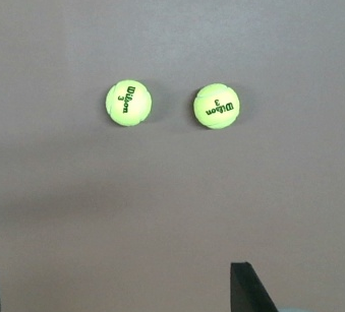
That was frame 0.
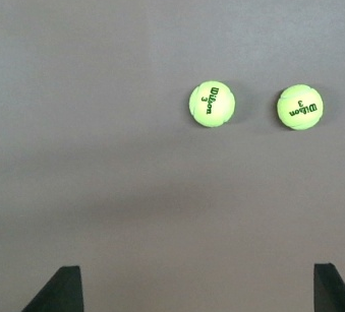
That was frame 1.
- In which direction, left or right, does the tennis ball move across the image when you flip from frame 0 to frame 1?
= right
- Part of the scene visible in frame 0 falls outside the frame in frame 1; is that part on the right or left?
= right
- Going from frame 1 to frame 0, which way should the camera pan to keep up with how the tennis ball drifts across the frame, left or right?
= left
